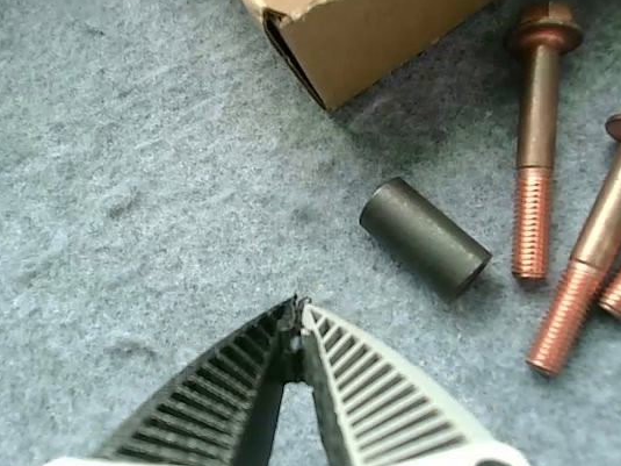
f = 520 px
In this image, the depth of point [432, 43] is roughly 16.2 centimetres.
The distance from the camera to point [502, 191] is 14.8 centimetres.
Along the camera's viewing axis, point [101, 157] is 19.3 centimetres out.
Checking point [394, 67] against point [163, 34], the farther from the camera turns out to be point [163, 34].
